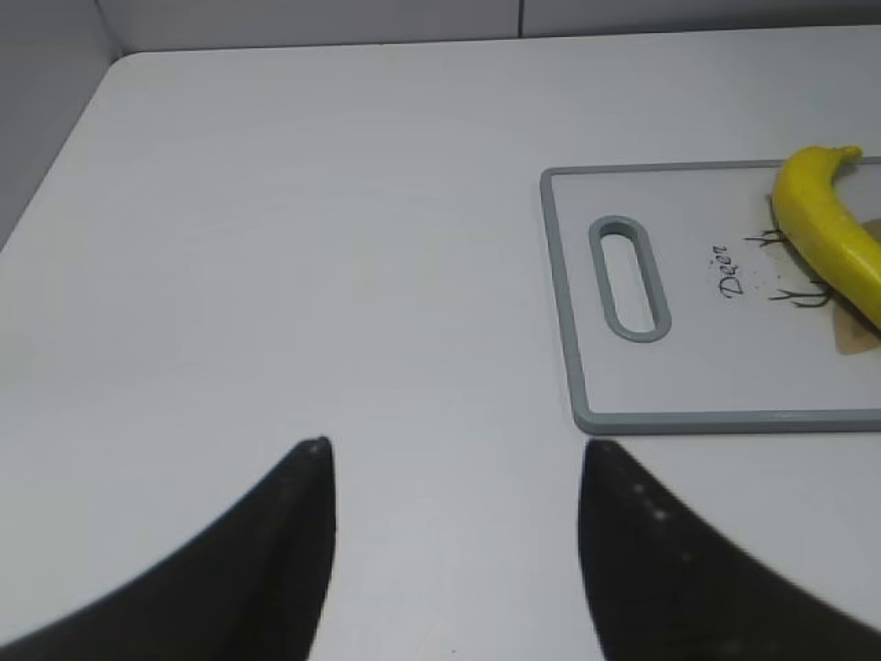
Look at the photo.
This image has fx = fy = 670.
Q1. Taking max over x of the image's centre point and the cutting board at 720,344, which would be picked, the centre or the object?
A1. the object

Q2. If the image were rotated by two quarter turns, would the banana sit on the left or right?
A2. left

